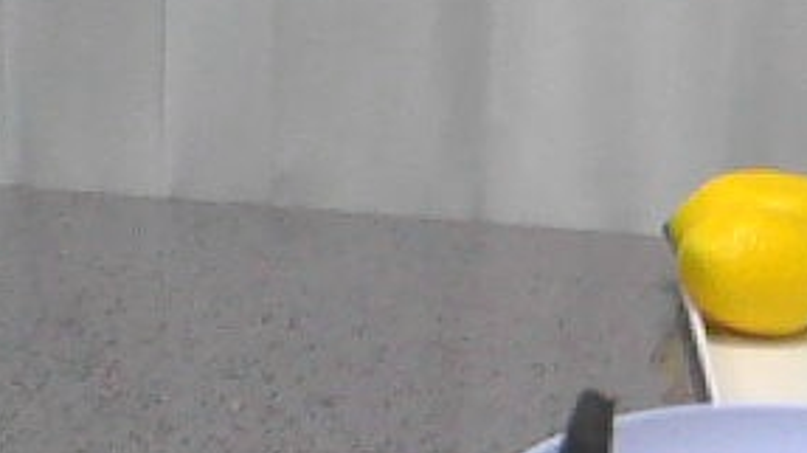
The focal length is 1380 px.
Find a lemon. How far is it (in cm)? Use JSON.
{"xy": [757, 268], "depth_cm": 58.7}
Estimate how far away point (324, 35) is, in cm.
76.7
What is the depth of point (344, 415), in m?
0.496
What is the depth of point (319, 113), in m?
0.781
